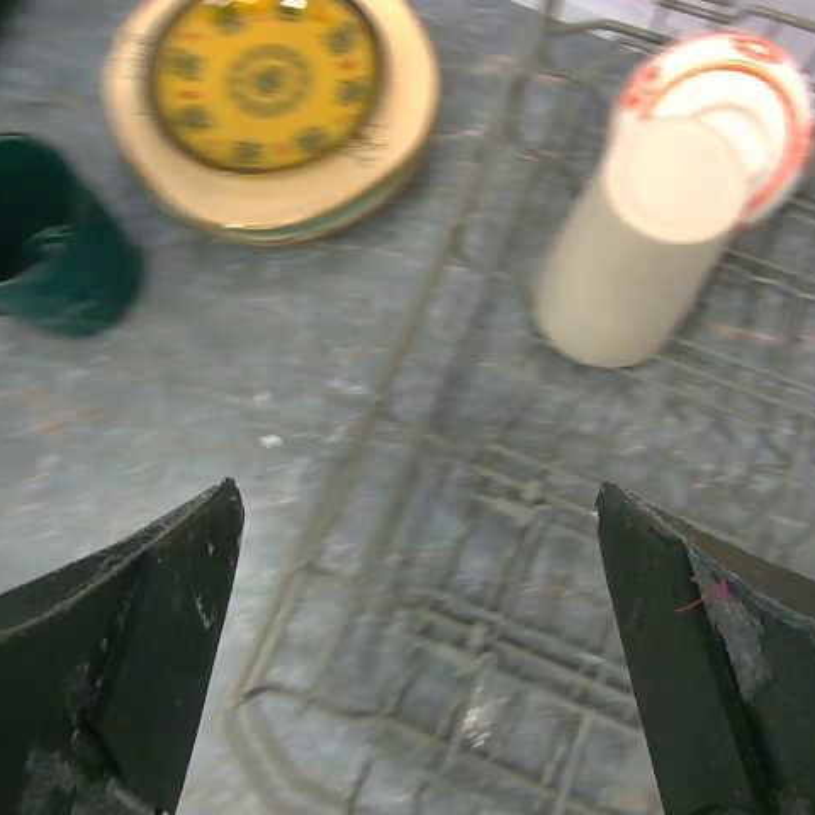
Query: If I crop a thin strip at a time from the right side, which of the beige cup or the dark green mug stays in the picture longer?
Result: the dark green mug
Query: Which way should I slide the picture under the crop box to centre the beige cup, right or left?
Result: left
